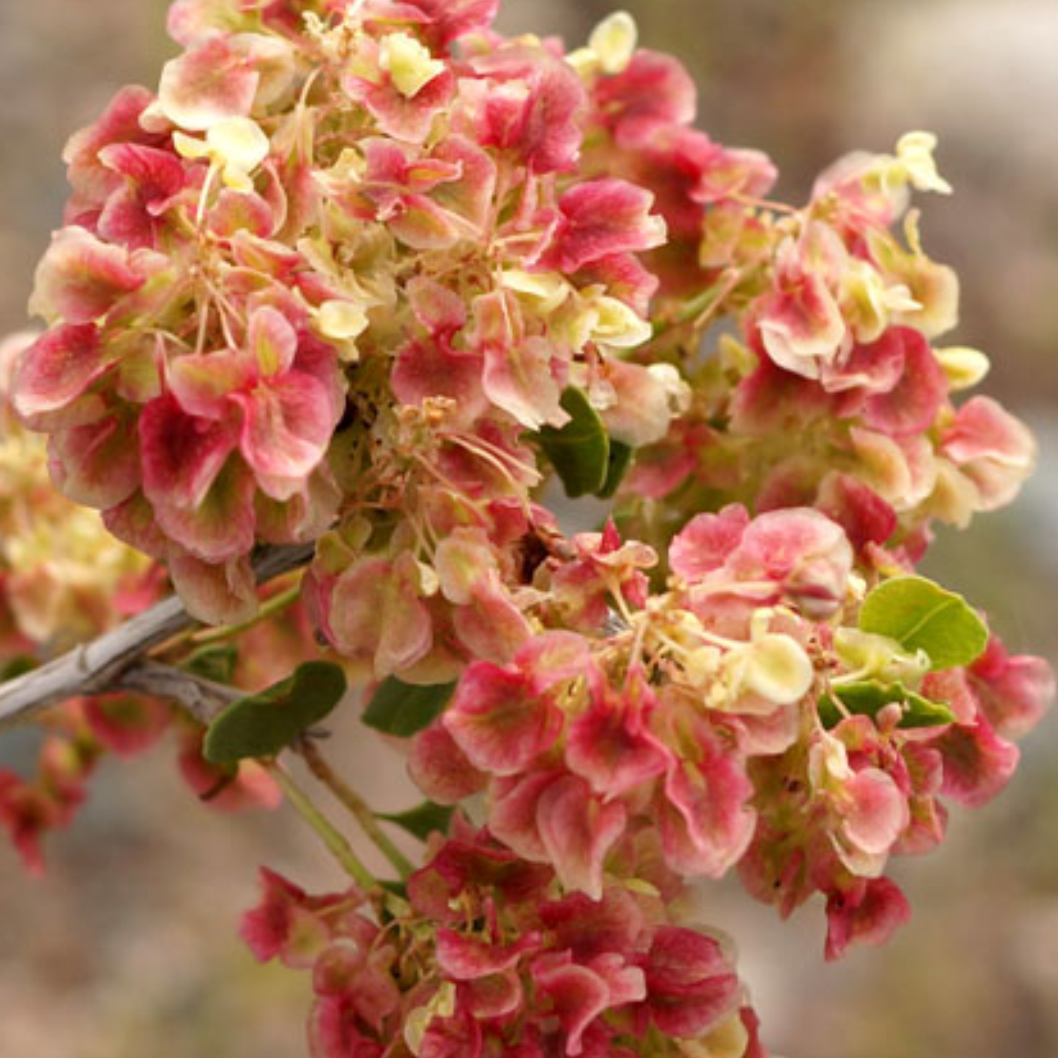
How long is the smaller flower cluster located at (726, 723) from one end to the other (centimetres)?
Somewhere around 3.0 centimetres.
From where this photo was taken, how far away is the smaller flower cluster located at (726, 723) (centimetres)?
I'd estimate 17.2 centimetres.
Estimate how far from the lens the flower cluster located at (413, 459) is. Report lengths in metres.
0.176 metres or so.
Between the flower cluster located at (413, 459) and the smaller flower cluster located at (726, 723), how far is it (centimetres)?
Roughly 2.1 centimetres.
